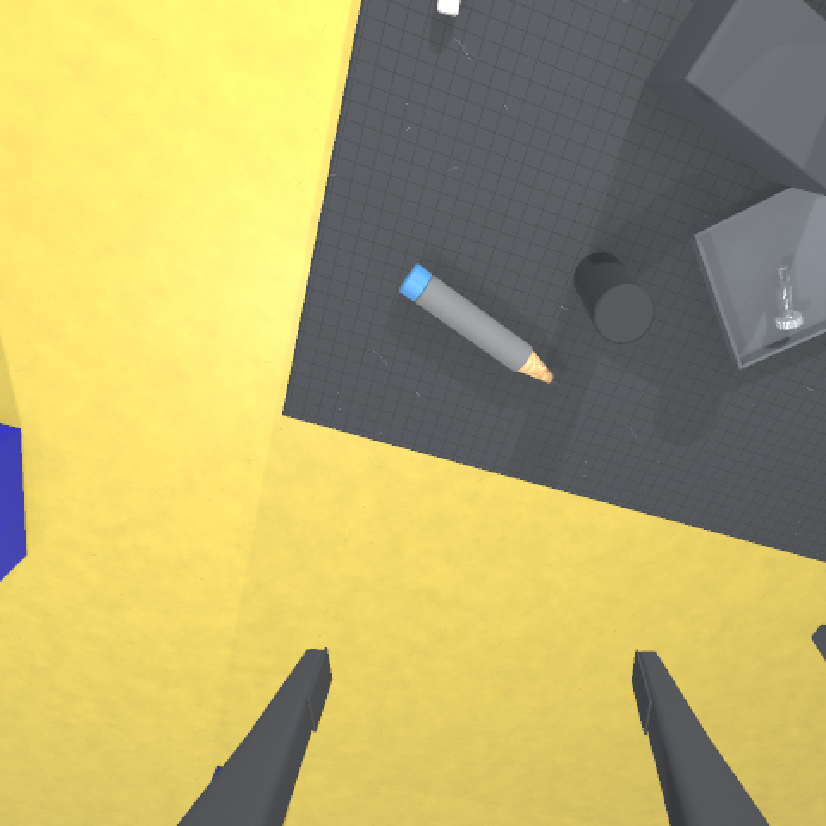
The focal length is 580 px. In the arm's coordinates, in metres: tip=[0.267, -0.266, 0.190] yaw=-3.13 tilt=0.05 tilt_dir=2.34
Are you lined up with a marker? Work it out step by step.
Marker: pixel (474, 324)
Spot straight below the gripper: (480, 333)
Offset right in the image ≈ -0.004 m
Offset up in the image ≈ 0.005 m
Image right, in the arm's axes = (cos(yaw), sin(yaw)) = (cos(-3.13), sin(-3.13)) = (-1.000, -0.012)
Image up, in the arm's axes = (-sin(yaw), cos(yaw)) = (0.012, -1.000)
Move = offset right × image right + offset up × image up = -0.004 × (-1.000, -0.012) + 0.005 × (0.012, -1.000) = (0.004, -0.005) m
Target = tip + move = (0.267, -0.266) + (0.004, -0.005) = (0.271, -0.271) m
Distance to move = √(0.004² + (-0.005)²) = 0.006 m
Lined up (within 0.02 m)? 0.006 < 0.02, so yes
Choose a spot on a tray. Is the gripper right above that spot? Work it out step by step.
Tray: pixel (816, 255)
Spot straight below the gripper: (480, 333)
Offset right in the image ≈ 0.194 m
Offset up in the image ≈ 0.041 m
Image right, in the arm's axes = (cos(yaw), sin(yaw)) = (cos(-3.13), sin(-3.13)) = (-1.000, -0.012)
Image up, in the arm's axes = (-sin(yaw), cos(yaw)) = (0.012, -1.000)
Move = offset right × image right + offset up × image up = 0.194 × (-1.000, -0.012) + 0.041 × (0.012, -1.000) = (-0.194, -0.043) m
Target = tip + move = (0.267, -0.266) + (-0.194, -0.043) = (0.073, -0.309) m
Distance to move = √((-0.194)² + (-0.043)²) = 0.199 m
Lined up (within 0.02 m)? 0.199 ≥ 0.02, so no
